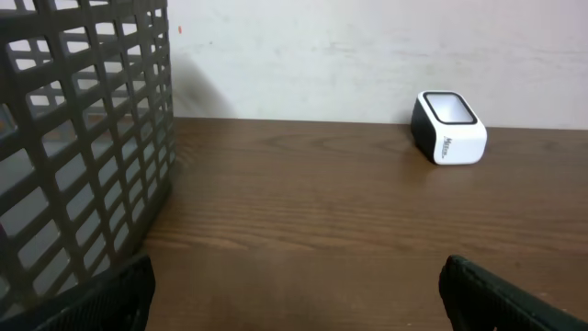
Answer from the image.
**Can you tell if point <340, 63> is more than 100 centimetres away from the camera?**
Nope

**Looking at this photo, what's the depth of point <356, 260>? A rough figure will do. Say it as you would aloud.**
Thirty-one centimetres

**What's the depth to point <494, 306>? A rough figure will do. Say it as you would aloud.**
Seven centimetres

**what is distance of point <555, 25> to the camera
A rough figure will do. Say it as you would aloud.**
Fifty-three centimetres

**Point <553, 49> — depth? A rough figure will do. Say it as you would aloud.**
Fifty-five centimetres

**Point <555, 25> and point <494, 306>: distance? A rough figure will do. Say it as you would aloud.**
Sixty-eight centimetres

